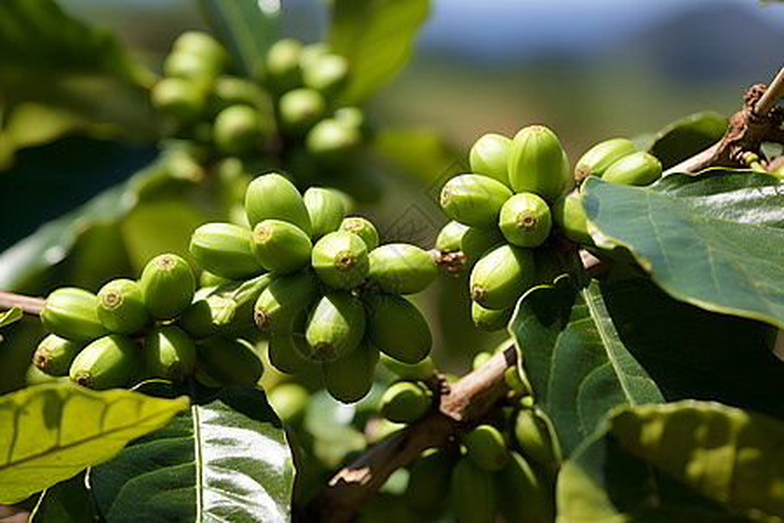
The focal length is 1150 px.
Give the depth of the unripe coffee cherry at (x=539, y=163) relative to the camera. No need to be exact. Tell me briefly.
Estimated at 9 inches.
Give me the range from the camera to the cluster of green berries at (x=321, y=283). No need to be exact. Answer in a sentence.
I'd estimate 9 inches.
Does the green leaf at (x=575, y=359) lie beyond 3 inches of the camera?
Yep.
